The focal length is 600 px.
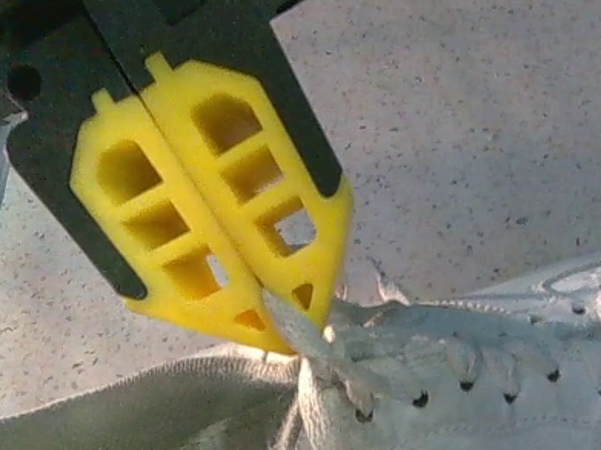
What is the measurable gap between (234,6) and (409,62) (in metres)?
0.283

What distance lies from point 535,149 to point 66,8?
249 millimetres

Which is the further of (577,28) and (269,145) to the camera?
(577,28)

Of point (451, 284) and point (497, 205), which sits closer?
point (451, 284)

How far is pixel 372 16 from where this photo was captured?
0.415m

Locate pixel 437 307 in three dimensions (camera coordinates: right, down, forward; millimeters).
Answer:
(44, 27, 191)

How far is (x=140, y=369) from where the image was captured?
0.945 feet

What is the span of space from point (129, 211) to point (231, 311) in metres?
0.028

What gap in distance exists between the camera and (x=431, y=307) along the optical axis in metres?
0.190

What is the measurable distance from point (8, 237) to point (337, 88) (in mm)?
224

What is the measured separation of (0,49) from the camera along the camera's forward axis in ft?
0.359

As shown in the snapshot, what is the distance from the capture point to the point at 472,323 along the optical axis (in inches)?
6.96

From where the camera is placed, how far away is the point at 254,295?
122 millimetres

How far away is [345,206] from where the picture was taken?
119 millimetres

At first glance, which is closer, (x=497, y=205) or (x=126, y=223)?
(x=126, y=223)

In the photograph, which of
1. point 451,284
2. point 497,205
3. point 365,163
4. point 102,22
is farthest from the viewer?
point 365,163

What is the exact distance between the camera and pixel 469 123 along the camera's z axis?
0.325m

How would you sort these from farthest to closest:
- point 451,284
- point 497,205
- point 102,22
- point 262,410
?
point 497,205
point 451,284
point 262,410
point 102,22

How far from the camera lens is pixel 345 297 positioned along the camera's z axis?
0.915 feet

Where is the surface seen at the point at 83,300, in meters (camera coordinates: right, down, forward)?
(-0.117, 0.041, 0.328)

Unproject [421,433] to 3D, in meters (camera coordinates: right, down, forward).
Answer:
(0.029, 0.050, 0.138)

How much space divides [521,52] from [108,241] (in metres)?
0.300

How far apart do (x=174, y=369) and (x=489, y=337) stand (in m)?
0.091
